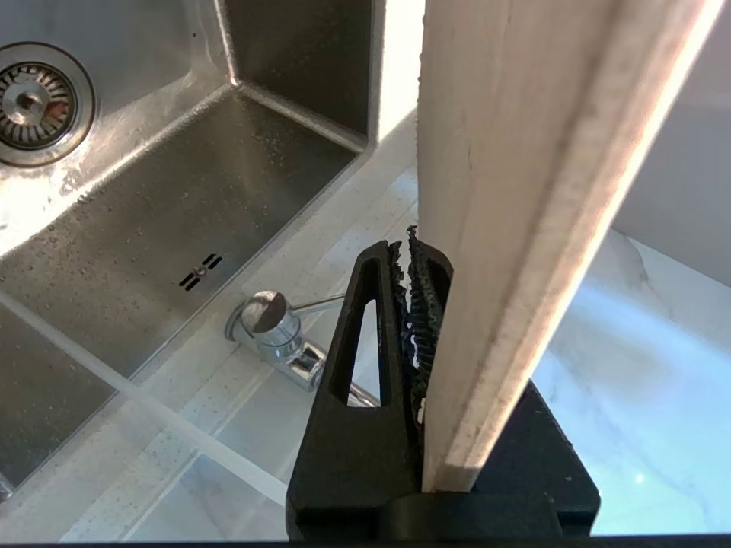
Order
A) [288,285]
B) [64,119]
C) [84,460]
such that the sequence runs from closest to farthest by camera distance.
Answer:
[84,460] < [64,119] < [288,285]

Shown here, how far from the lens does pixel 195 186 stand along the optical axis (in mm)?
556

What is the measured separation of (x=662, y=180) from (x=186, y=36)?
603mm

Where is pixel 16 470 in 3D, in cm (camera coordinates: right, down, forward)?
(-28.4, 16.0, 39.1)

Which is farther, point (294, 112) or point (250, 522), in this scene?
point (294, 112)

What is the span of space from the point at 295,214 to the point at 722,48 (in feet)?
1.56

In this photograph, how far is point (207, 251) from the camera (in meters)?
0.52

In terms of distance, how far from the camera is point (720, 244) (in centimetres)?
62.7

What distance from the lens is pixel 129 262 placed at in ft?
1.64

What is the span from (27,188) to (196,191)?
0.529ft

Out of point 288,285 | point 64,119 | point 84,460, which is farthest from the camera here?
point 288,285

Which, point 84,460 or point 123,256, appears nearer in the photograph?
point 84,460

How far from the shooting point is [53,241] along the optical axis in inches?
19.75

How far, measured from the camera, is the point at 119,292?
482 millimetres

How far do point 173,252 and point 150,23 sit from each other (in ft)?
0.78

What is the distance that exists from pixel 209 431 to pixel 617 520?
1.391 ft

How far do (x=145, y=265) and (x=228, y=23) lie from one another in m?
0.31

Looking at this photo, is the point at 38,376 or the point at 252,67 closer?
the point at 38,376

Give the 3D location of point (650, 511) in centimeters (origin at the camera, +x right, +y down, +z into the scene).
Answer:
(28.8, 24.0, 49.3)

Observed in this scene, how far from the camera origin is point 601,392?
1.850 feet

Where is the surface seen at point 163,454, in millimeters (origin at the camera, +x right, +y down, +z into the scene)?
(-205, 182, 492)

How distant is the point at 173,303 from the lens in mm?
482

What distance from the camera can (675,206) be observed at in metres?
0.63
